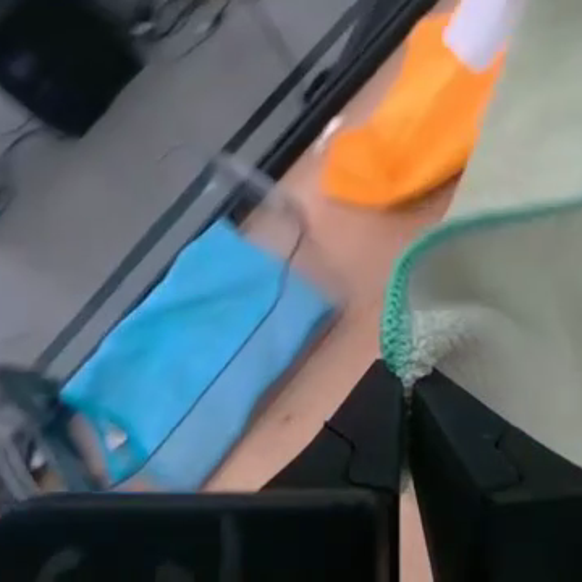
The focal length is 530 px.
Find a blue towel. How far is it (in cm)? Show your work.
Position in the image: (168, 385)
Opposite edges: (106, 467), (277, 261)
Size in pixels = √((277 − 106)² + (467 − 261)²) = 268 px
Physical size ≈ 21.2 cm
Distance from the camera = focal length × physical size ÷ size in pixels = 530 × 21.2 ÷ 268 = 41.9 cm
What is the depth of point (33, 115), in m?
2.114
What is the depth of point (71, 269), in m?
1.850
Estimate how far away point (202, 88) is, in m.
2.027
